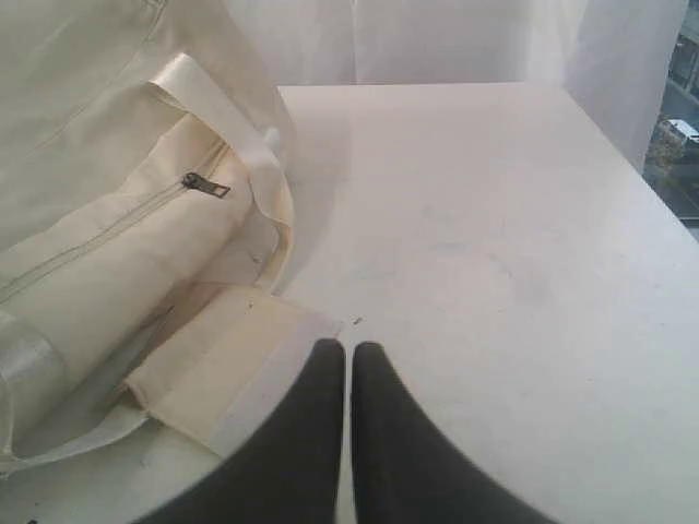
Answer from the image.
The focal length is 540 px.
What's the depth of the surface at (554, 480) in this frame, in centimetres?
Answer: 26.6
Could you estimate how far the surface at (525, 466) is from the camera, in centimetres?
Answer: 27.2
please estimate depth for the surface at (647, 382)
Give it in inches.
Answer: 12.3
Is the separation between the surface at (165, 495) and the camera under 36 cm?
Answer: yes
